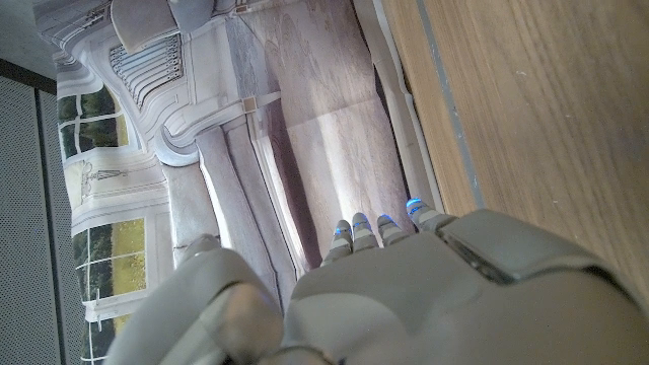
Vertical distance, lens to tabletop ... 12.8 centimetres
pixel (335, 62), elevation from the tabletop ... 11.0 centimetres
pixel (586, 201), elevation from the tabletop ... 0.0 centimetres
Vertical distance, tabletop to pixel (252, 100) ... 27.0 centimetres
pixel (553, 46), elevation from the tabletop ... 0.0 centimetres
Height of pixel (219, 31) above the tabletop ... 31.4 centimetres
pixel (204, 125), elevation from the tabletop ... 37.5 centimetres
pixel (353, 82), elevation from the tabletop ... 8.9 centimetres
